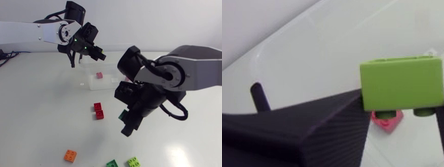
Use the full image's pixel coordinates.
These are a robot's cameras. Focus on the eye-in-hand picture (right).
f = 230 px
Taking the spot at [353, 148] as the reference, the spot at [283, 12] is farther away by 41.1 cm.
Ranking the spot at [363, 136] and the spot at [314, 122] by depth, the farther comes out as the spot at [363, 136].
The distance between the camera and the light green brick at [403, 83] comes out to 8.5 cm.
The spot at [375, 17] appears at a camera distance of 22.4 cm.
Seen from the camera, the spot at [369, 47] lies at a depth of 24.5 cm.
